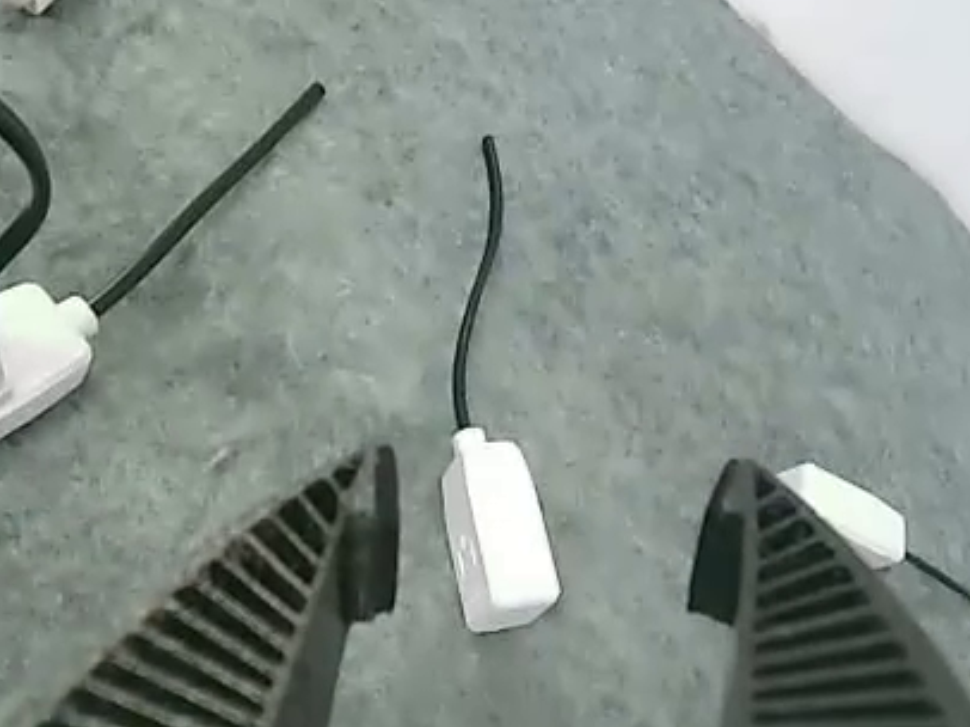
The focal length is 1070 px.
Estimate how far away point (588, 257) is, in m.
0.40
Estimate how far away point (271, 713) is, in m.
0.09
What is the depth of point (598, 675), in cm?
33.2
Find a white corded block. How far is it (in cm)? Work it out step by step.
Location: (495, 524)
Opposite edges: (475, 429), (517, 626)
Apparent size = sqrt((517 - 475)^2 + (626 - 429)^2) = 201 px
Real size: about 5.8 cm
Depth = focal length * real size / apparent size = 1070 * 5.8 / 201 = 30.9 cm
